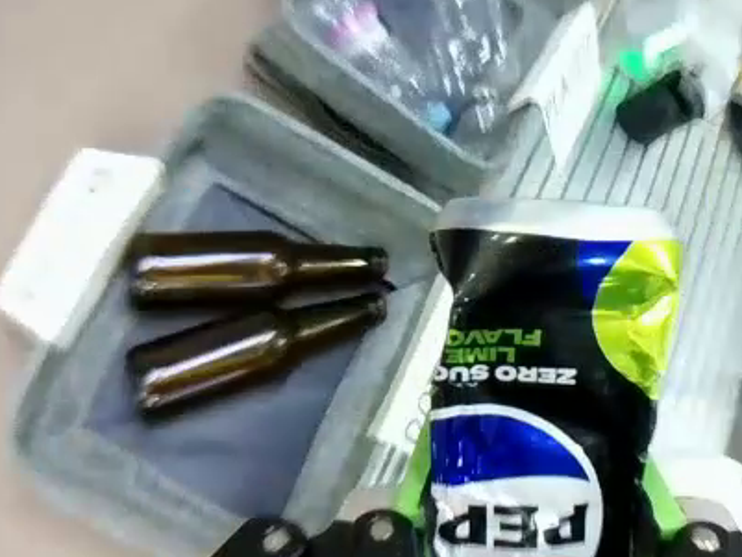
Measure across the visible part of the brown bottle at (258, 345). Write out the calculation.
Physical size ~ 4.6 cm
Endpoints: (250, 315), (268, 378)
Size in pixels = sqrt((268 - 250)**2 + (378 - 315)**2) = 66 px
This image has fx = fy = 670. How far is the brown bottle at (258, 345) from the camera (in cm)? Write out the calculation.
Depth = focal length * physical size / size in pixels = 670 * 4.6 / 66 = 46.7 cm
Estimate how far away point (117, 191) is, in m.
0.435
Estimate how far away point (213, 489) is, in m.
0.434
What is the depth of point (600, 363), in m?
0.115
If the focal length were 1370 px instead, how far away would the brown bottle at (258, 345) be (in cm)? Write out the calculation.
Depth = focal length * physical size / size in pixels = 1370 * 4.6 / 66 = 95.5 cm
